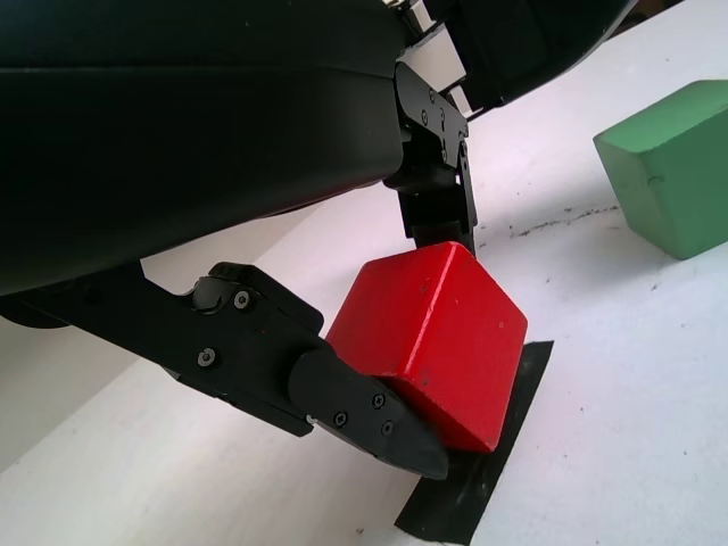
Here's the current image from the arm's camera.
Q: Looking at this photo, is point 602,438 farther from the camera than point 626,230? (yes/no)
A: No.
Q: depth from camera for point 668,477
Roughly is fine. Spell it out.
A: Four inches.
Q: What's nearer the camera in this picture, point 515,484 or point 687,249?
A: Point 515,484.
Q: What is the depth value of point 613,378? Roughly is fine. Spell it out.
A: Six inches.
Q: Depth reading at point 630,419? Roughly is fine. Spell it out.
A: Five inches.
